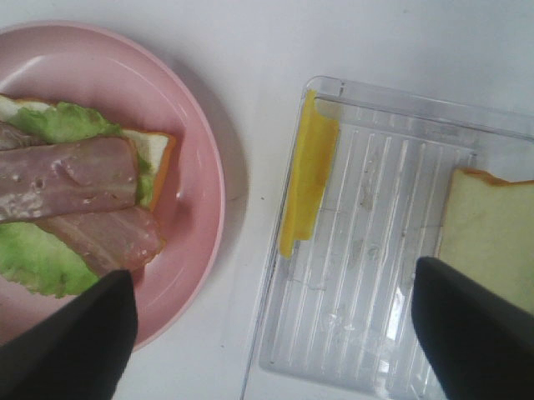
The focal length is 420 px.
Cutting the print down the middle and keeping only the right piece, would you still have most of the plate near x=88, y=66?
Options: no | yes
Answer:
no
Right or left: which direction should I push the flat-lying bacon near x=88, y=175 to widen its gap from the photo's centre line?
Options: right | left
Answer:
left
